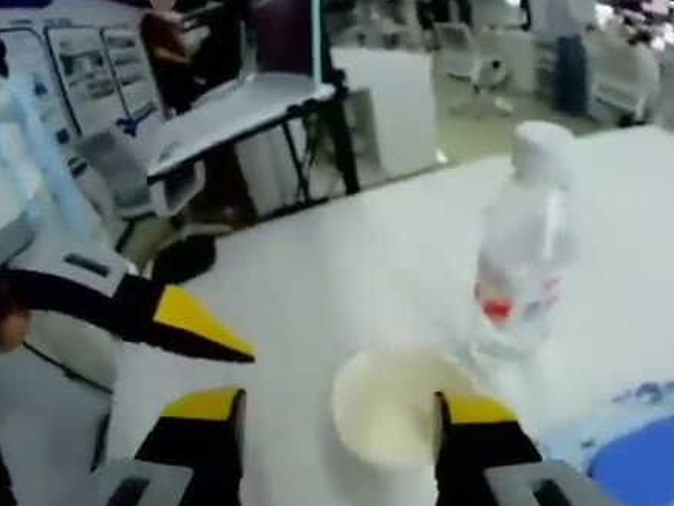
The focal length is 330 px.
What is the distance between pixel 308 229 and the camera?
1.364 feet

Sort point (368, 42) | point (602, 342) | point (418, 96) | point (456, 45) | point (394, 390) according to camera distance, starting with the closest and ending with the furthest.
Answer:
point (394, 390)
point (602, 342)
point (418, 96)
point (456, 45)
point (368, 42)

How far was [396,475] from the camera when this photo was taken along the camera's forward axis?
0.18 m

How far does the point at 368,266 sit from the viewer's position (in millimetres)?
340

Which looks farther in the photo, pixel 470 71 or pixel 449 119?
pixel 449 119

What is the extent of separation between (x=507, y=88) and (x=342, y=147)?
3.73 meters

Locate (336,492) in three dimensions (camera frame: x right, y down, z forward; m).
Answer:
(0.000, 0.158, 0.174)

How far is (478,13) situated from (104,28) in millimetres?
4786

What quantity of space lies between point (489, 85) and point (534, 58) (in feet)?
3.24

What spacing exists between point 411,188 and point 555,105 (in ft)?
10.55

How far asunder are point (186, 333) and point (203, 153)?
0.996 ft

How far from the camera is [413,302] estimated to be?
290mm

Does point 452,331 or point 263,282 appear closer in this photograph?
point 452,331

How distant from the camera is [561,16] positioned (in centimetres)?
184.9

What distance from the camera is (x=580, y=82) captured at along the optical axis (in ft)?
6.58

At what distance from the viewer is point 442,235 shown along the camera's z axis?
0.35 metres

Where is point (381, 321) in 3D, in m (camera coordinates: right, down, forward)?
(0.039, 0.060, 0.283)

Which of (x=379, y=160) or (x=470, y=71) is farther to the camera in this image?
(x=470, y=71)

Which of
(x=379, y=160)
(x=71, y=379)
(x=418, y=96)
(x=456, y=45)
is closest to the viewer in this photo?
(x=71, y=379)

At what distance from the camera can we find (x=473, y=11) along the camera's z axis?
11.653ft

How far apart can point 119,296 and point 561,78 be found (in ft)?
11.12

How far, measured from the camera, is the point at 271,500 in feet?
0.57

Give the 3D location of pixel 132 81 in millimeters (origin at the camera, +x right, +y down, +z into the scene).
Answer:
(-2058, -1721, 2489)
